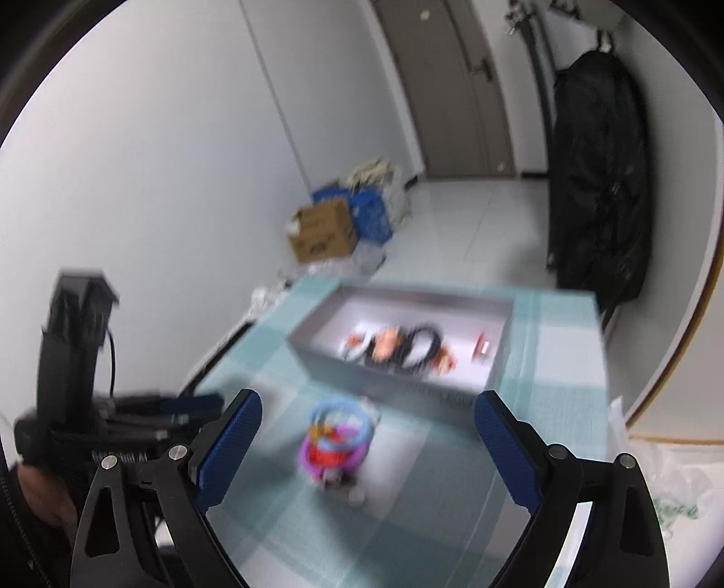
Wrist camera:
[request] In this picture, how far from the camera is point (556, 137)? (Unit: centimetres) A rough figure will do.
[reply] approximately 33cm
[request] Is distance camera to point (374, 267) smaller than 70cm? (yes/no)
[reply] no
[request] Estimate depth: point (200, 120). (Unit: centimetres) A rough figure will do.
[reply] approximately 76cm
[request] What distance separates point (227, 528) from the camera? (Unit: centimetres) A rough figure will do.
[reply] approximately 16cm
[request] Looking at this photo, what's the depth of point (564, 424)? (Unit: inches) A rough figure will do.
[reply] approximately 7in
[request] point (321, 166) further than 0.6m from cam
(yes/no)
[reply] yes
